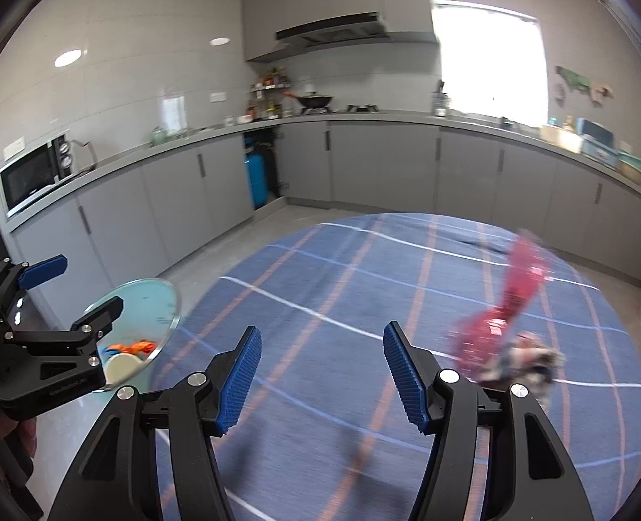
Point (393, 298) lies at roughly 277 millimeters from the camera.
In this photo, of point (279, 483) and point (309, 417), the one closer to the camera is point (279, 483).
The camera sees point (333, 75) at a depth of 1963 millimeters.
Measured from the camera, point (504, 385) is 130 millimeters away.
